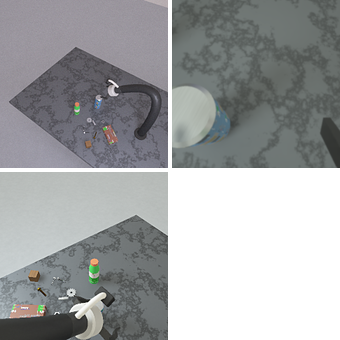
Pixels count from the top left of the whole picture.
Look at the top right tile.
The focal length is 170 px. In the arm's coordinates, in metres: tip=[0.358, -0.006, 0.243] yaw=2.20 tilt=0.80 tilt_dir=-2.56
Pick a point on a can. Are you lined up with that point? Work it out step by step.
Can: at (190, 117)
Going straight down, the gripper lands at: (244, 133)
Error right in the picture ≈ -0.042 m
Error up in the picture ≈ 0.008 m
Picture right, in the arm's axes = (cos(yaw), sin(yaw)) = (cos(2.20), sin(2.20)) = (-0.589, 0.808)
Picture up, in the arm's axes = (-sin(yaw), cos(yaw)) = (-0.808, -0.589)
Move = error right · picture right + error up · picture up = -0.042 · (-0.589, 0.808) + 0.008 · (-0.808, -0.589) = (0.018, -0.039) m
New position = tip + move = (0.358, -0.006) + (0.018, -0.039) = (0.376, -0.045) m
Distance to move = √(0.018² + (-0.039)²) = 0.043 m
Lined up (within 0.02 m)? 0.043 ≥ 0.02, so no
